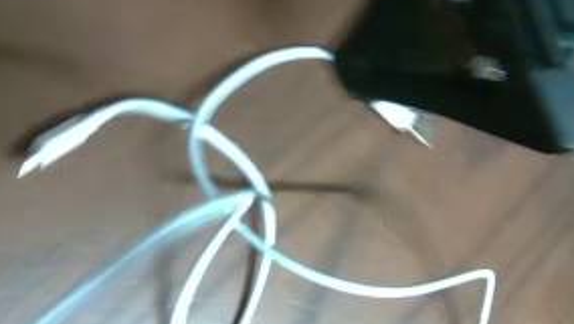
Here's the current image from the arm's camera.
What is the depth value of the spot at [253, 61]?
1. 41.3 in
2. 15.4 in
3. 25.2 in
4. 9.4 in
4
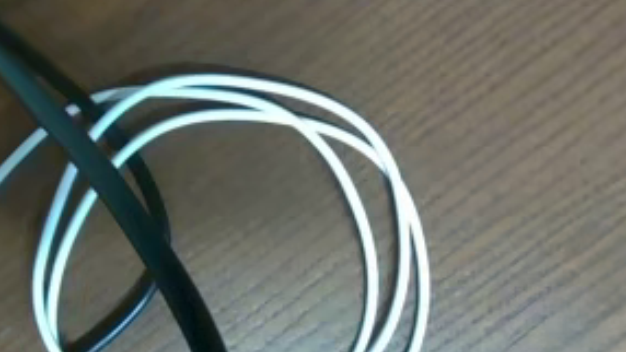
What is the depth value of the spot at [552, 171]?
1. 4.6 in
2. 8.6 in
2
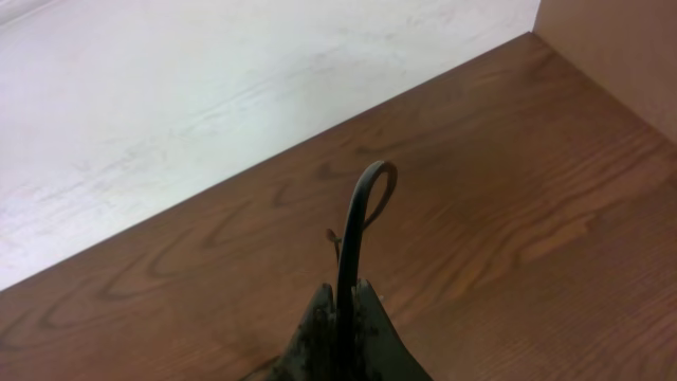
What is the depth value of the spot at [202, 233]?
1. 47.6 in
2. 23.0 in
2
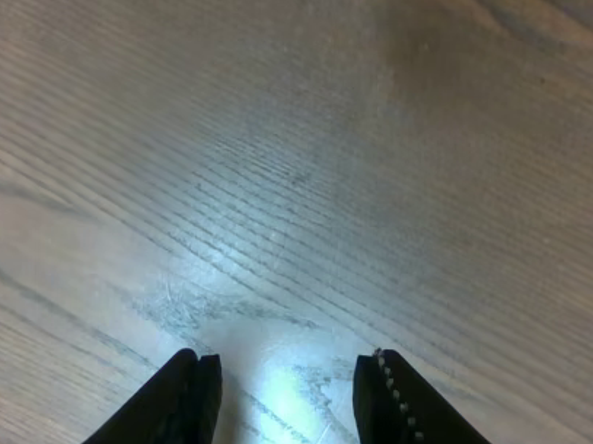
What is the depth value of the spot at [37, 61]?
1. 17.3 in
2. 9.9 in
2
